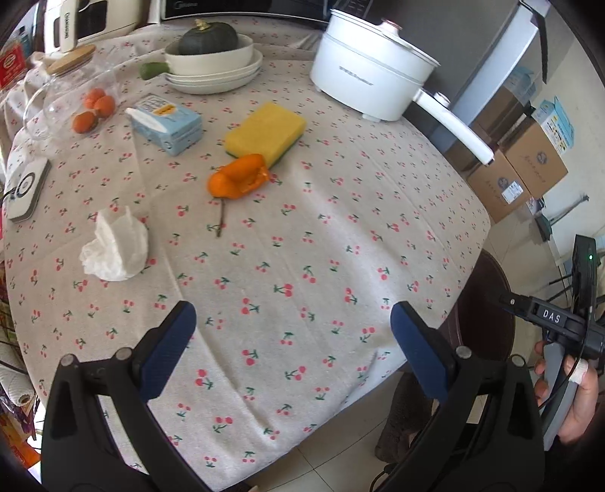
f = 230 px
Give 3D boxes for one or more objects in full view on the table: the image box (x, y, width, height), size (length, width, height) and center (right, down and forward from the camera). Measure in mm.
- orange pepper: [207, 154, 62, 45]; [61, 30, 32]; [-63, -64, 218] mm

